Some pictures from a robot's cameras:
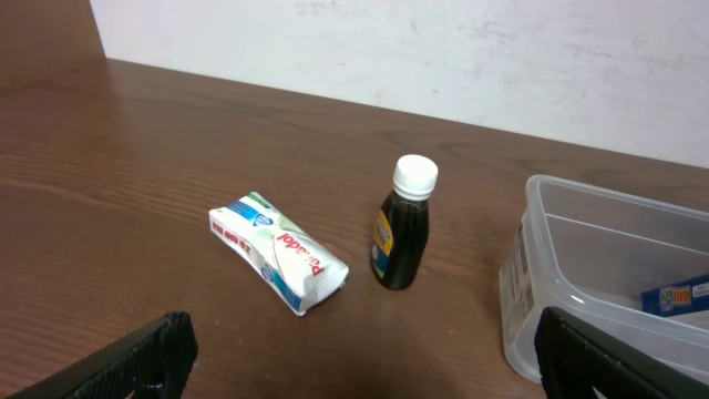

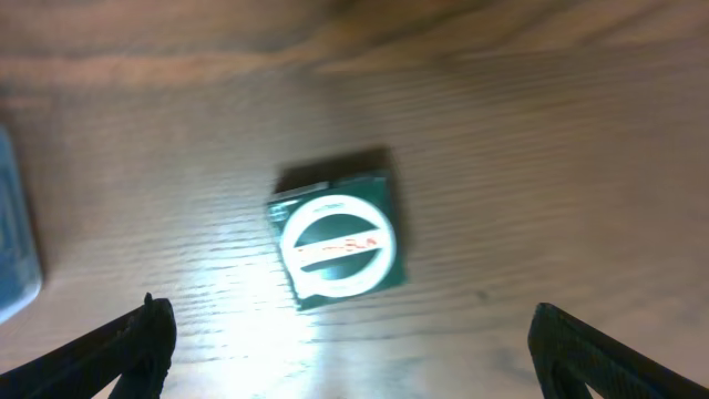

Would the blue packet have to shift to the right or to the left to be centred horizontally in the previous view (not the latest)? left
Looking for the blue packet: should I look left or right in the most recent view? left
